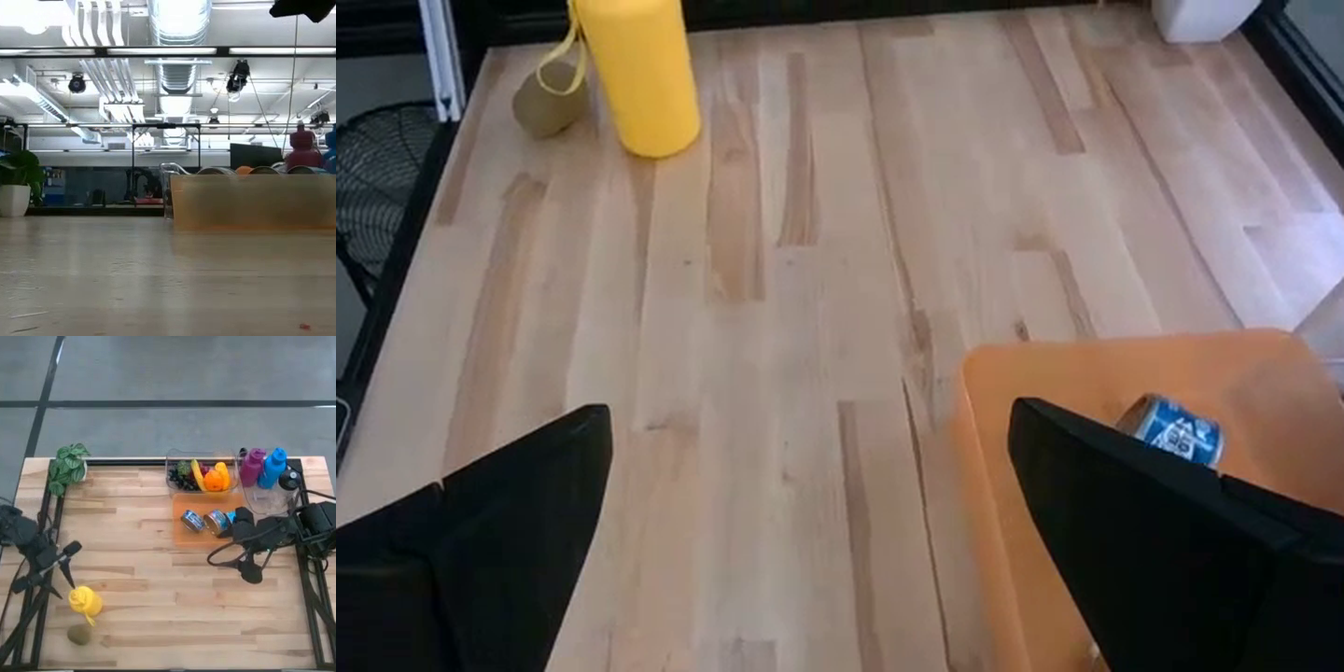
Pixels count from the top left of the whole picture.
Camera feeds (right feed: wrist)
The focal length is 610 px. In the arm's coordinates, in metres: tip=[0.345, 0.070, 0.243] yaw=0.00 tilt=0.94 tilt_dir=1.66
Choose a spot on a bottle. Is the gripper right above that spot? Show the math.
Bottle: pixel (637, 70)
Spot straight below the gripper: (843, 624)
Gap right in the picture ≈ -0.126 m
Gap up in the picture ≈ 0.358 m
Picture right, in the arm's axes = (cos(yaw), sin(yaw)) = (cos(0.00), sin(0.00)) = (1.000, 0.000)
Picture up, in the arm's axes = (-sin(yaw), cos(yaw)) = (0.000, 1.000)
Move = gap right × picture right + gap up × picture up = -0.126 × (1.000, 0.000) + 0.358 × (0.000, 1.000) = (-0.126, 0.358) m
Goal = tip + move = (0.345, 0.070) + (-0.126, 0.358) = (0.219, 0.428) m
Length of the move = √((-0.126)² + 0.358²) = 0.380 m
Lined up (within 0.02 m)? 0.380 ≥ 0.02, so no
